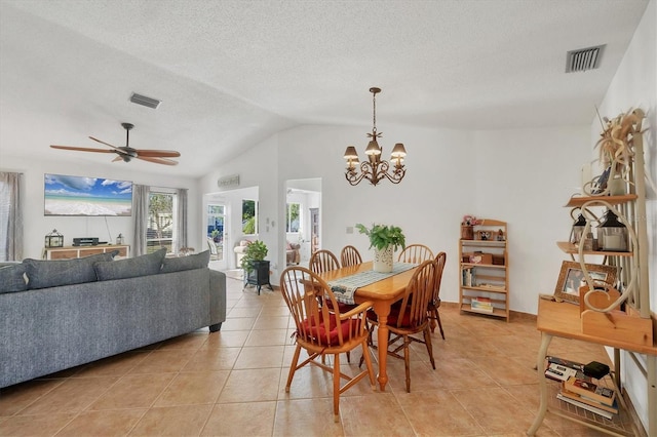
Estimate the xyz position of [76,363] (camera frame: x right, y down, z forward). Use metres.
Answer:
(-2.08, 1.20, 2.45)

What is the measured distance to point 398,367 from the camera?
2.58 m

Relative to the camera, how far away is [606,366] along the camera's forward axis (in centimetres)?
199

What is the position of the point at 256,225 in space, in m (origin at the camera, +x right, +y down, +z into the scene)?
(-2.15, 0.20, 8.83)

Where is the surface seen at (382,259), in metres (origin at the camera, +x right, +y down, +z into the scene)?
(0.54, 0.41, 2.98)

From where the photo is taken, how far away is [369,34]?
2.14m

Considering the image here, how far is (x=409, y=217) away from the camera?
14.8 feet

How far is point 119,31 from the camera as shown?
2514mm

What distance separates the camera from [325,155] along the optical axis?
16.8 ft

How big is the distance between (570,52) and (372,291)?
220cm

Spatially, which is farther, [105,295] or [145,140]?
[145,140]

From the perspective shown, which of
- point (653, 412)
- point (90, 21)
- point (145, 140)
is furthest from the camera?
point (145, 140)

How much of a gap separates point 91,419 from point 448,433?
2275mm

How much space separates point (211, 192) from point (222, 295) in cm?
450

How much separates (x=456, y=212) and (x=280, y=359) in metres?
3.05

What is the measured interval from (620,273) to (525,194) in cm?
211

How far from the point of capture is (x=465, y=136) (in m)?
4.17

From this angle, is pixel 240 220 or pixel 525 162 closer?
pixel 525 162

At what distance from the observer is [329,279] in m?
2.68

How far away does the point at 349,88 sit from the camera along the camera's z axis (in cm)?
316

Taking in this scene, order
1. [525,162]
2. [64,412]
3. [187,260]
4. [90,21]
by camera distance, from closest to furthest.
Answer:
1. [64,412]
2. [90,21]
3. [187,260]
4. [525,162]

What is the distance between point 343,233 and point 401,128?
190 cm

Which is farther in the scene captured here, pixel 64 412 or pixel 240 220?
pixel 240 220
